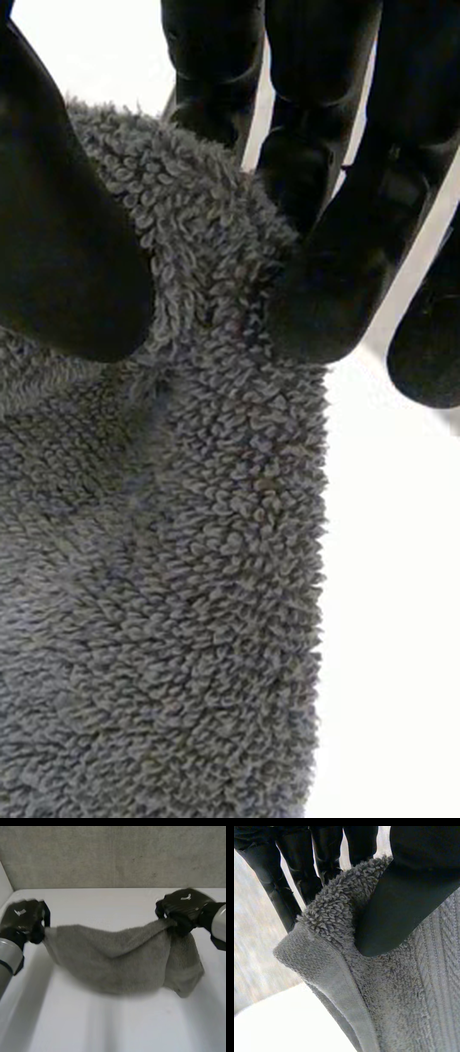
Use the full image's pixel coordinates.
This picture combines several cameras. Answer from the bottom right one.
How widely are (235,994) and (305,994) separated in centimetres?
25.3

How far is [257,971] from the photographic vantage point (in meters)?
0.657

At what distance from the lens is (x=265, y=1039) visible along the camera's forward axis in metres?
0.480

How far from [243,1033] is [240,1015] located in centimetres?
12.8

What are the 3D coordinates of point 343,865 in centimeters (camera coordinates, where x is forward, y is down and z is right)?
(67.6, -27.1, -1.1)

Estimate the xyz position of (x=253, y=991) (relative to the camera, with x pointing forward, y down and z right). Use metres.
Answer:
(0.661, 0.186, -0.330)

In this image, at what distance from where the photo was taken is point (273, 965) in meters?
0.666

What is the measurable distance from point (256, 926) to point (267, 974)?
0.173 metres

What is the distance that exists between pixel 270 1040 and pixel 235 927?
38.1cm

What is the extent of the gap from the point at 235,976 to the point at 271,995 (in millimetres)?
138

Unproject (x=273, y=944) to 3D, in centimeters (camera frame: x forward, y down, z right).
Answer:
(65.8, 1.7, -26.0)

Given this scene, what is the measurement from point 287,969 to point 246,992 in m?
0.155

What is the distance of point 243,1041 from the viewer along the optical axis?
0.495 metres

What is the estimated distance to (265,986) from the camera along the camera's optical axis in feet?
2.191

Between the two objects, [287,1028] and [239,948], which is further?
[239,948]

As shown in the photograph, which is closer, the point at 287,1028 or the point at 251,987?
the point at 287,1028

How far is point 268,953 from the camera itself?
65.8 cm

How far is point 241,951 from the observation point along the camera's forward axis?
63.9 cm

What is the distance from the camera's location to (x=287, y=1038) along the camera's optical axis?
0.464 m

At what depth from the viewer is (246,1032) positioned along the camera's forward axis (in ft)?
1.747

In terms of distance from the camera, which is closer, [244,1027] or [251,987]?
[244,1027]
